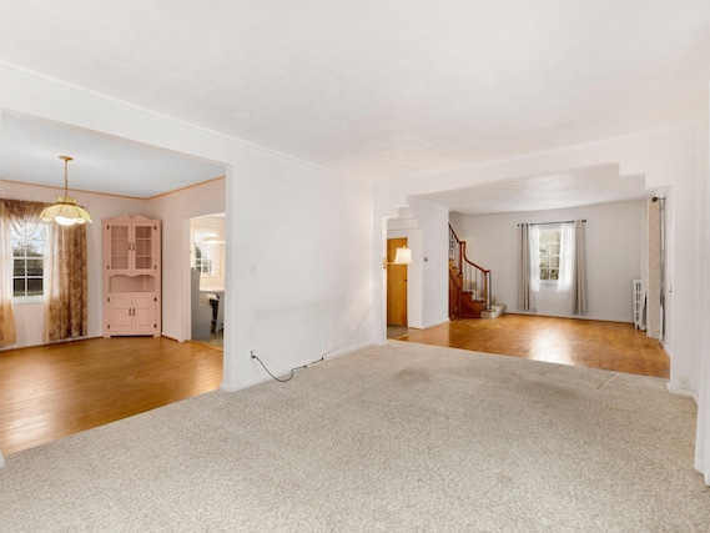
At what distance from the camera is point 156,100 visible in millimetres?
2870

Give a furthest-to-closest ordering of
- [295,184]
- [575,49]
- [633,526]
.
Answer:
[295,184]
[575,49]
[633,526]

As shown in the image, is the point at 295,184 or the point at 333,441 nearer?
the point at 333,441

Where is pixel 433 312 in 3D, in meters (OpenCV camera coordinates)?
(1.65, 0.97, 7.53)

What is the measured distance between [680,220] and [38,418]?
238 inches

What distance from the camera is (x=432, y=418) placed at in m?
2.95

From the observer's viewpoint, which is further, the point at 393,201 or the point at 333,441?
the point at 393,201

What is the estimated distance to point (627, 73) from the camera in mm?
2422

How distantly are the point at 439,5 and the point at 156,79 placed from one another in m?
1.96

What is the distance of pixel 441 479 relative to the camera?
6.97 ft

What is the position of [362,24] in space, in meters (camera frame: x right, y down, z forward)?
(0.04, -1.31, 1.94)

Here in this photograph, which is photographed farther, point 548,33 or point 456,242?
point 456,242

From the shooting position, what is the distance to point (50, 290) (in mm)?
5919

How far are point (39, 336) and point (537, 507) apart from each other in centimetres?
726

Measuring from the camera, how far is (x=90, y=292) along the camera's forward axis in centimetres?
644

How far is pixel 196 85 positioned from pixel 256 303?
2.16m

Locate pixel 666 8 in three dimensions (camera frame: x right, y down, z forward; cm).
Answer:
(157, -130, 179)

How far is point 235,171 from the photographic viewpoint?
12.3ft

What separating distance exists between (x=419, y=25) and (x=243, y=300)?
291cm

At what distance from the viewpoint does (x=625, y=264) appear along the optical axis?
7.85 metres

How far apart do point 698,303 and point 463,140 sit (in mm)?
2604

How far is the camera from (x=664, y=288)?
569 centimetres

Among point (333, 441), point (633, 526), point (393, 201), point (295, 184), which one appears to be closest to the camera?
point (633, 526)
